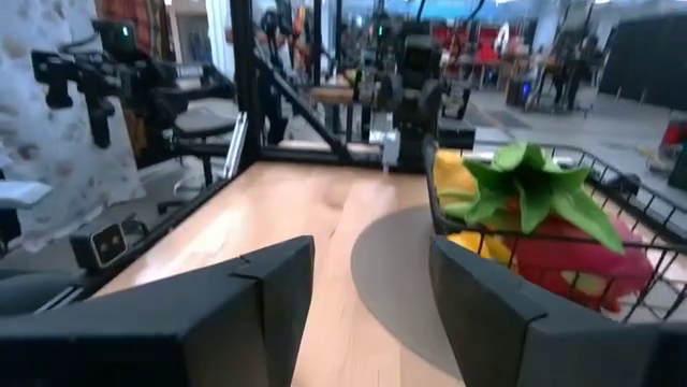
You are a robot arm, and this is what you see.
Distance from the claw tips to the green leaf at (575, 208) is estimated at 8.8 in.
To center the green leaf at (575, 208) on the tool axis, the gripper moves 6.5 in to the right and 1.8 in down.
